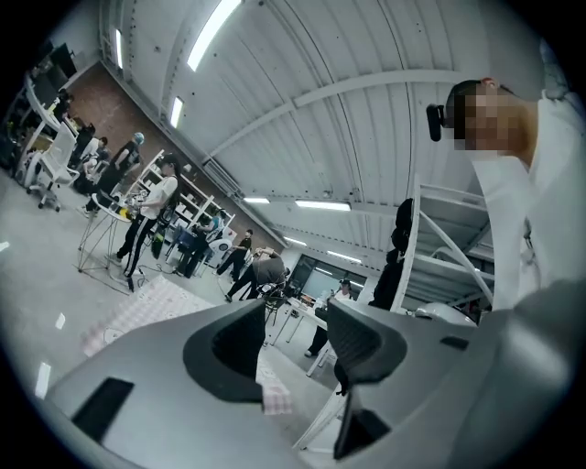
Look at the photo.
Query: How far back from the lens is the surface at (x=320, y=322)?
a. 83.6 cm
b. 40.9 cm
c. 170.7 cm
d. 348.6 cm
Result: c. 170.7 cm
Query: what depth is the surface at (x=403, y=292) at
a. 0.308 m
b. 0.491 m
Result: b. 0.491 m
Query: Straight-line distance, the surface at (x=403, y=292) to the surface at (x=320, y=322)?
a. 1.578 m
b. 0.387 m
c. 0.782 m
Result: a. 1.578 m
